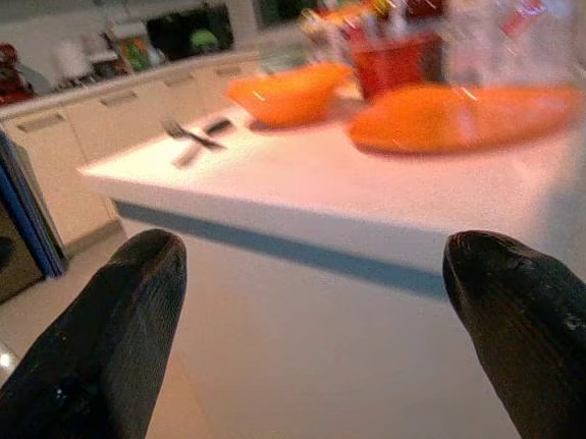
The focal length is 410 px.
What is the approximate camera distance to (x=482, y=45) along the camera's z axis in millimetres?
490

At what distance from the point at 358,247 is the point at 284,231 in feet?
0.23

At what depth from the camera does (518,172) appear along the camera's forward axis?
0.29m

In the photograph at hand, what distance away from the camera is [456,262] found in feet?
0.32

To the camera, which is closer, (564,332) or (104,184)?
(564,332)

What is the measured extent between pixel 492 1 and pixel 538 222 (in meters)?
0.35

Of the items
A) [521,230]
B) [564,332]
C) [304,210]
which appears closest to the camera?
[564,332]

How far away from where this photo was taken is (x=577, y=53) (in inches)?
17.26

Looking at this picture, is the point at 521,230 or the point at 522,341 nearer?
the point at 522,341

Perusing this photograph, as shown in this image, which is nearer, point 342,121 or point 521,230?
point 521,230

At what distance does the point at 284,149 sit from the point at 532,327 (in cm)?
43.5

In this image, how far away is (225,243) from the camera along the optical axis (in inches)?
17.26

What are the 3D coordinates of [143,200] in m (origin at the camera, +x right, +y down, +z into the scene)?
(-0.180, -0.023, 0.487)

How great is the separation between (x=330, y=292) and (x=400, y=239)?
0.11 meters

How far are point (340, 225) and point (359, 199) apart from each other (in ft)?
0.09

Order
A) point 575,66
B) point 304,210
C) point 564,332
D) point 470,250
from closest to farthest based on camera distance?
1. point 564,332
2. point 470,250
3. point 304,210
4. point 575,66

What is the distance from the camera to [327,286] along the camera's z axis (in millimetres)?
361

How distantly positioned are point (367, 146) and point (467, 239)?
0.34 m

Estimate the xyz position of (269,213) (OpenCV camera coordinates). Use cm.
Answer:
(-2.0, -0.5, 35.1)

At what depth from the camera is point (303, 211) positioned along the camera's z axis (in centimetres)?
32.3

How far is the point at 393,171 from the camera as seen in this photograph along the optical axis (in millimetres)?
351

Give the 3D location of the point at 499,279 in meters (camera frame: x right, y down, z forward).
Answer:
(0.039, 0.011, 0.077)

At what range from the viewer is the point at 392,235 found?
277 millimetres
